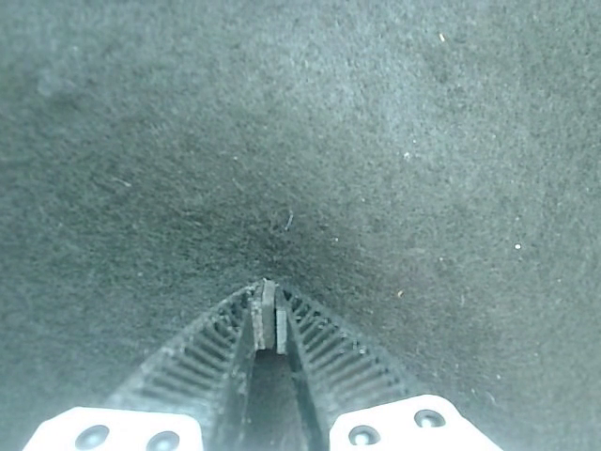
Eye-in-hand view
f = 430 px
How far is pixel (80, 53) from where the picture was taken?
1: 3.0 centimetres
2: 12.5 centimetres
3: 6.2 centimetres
2
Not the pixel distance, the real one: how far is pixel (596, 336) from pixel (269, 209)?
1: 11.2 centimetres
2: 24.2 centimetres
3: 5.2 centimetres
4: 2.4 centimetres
1
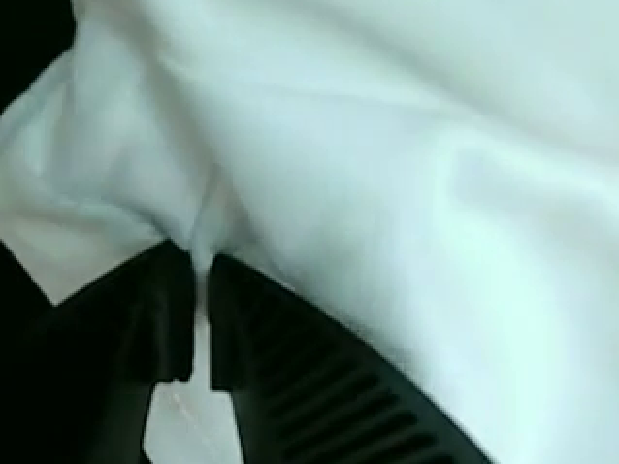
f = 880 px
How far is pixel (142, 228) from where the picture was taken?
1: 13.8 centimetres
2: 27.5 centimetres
1
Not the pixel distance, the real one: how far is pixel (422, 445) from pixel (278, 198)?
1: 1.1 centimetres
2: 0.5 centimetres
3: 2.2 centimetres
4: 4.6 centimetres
4
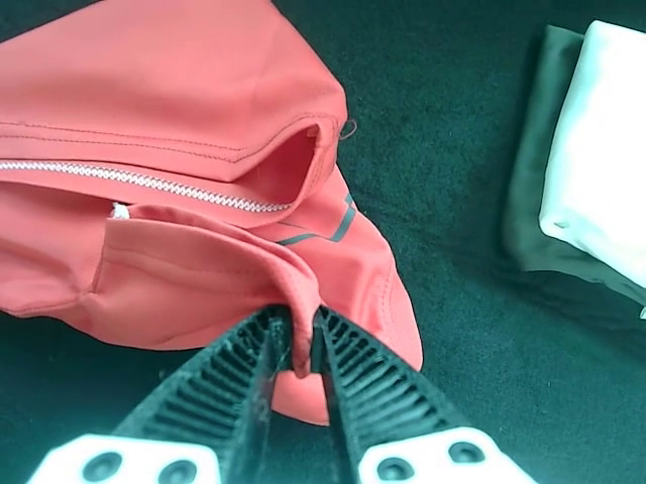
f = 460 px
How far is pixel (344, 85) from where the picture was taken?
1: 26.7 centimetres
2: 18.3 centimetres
1
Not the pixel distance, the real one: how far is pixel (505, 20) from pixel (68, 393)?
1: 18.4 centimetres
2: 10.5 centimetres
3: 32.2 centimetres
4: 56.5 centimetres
3
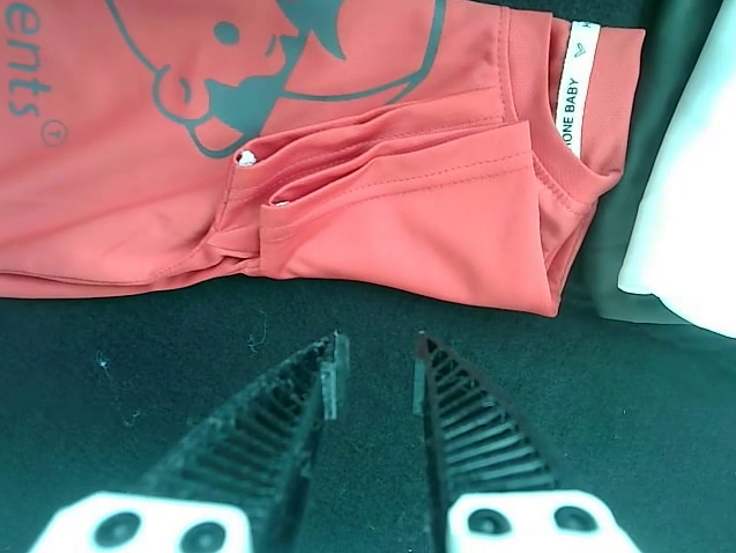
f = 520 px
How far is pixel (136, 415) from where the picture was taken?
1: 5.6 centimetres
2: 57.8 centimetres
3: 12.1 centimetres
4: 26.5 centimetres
4
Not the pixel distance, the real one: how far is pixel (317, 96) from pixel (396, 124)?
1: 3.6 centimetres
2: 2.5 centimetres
1
